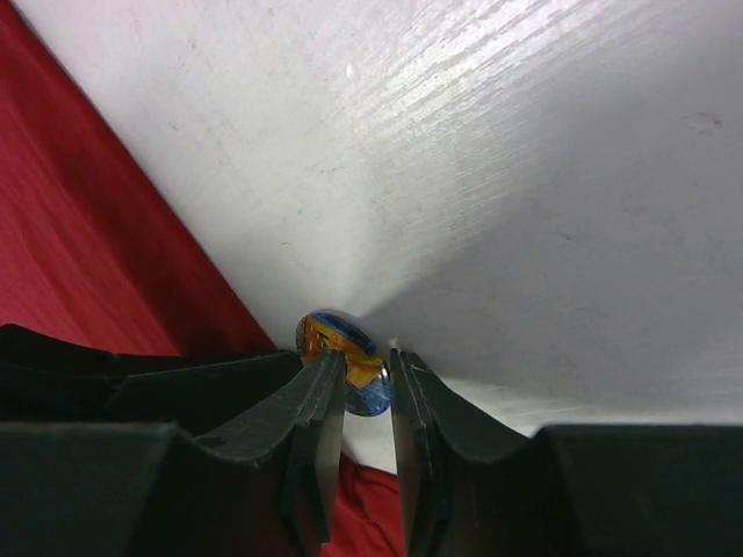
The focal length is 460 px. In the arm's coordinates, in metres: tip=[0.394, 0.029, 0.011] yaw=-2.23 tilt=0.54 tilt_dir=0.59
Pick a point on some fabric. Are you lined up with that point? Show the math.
Fabric: at (105, 272)
Going straight down, the gripper lands at: (364, 328)
Offset right in the image ≈ -0.149 m
Offset up in the image ≈ -0.036 m (measured in the arm's xy plane; from this camera angle, the point appears above the landing spot)
Image right, in the arm's axes = (cos(yaw), sin(yaw)) = (cos(-2.23), sin(-2.23)) = (-0.612, -0.790)
Image up, in the arm's axes = (-sin(yaw), cos(yaw)) = (0.790, -0.612)
Move = offset right × image right + offset up × image up = -0.149 × (-0.612, -0.790) + (-0.036) × (0.790, -0.612) = (0.063, 0.140) m
Goal = tip + move = (0.394, 0.029) + (0.063, 0.140) = (0.457, 0.169) m
Length of the move = √(0.063² + 0.140²) = 0.154 m
Lined up (within 0.02 m)? 0.154 ≥ 0.02, so no
